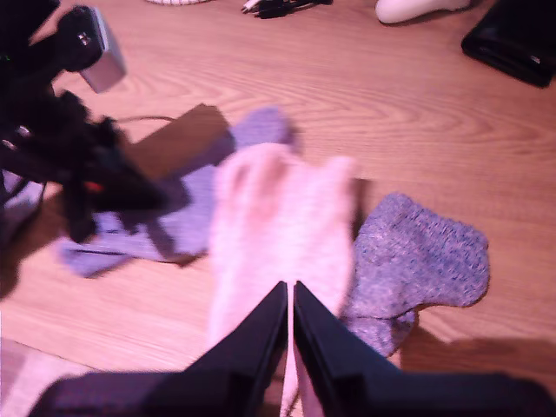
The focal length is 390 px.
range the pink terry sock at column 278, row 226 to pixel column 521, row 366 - 19.9 cm.
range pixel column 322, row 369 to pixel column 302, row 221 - 23.2 cm.
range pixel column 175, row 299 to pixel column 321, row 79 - 26.2 cm.
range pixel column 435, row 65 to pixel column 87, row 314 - 40.1 cm.
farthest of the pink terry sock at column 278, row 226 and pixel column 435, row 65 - Pixel column 435, row 65.
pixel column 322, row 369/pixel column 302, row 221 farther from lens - Pixel column 302, row 221.
